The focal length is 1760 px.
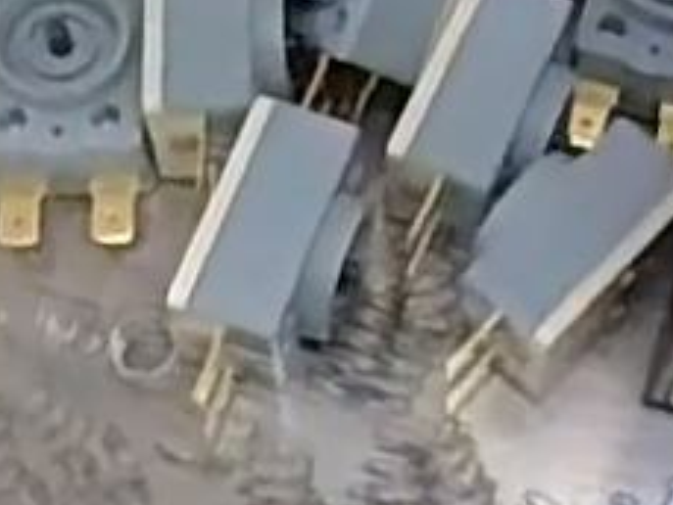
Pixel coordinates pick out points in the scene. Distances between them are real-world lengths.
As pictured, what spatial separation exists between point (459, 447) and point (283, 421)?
0.027 meters

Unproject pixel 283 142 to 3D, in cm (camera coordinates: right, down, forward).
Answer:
(-0.8, -1.7, 26.6)

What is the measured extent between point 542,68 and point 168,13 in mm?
59

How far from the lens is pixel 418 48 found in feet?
0.903

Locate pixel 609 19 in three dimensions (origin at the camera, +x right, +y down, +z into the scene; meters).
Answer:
(0.045, -0.038, 0.284)

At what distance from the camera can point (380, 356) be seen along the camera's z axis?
0.899 ft

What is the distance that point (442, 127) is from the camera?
26.9cm

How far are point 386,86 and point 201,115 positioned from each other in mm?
30

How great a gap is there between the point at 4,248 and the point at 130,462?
0.041 metres

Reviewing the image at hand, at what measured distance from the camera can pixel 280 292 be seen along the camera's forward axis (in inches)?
10.21

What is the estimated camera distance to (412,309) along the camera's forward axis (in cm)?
28.0

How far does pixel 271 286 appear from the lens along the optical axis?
0.851ft

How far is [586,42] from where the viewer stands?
28.2 centimetres

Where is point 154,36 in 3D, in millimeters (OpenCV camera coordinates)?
(-29, -34, 276)

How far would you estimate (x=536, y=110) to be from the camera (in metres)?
0.272

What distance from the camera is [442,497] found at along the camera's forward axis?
0.266m
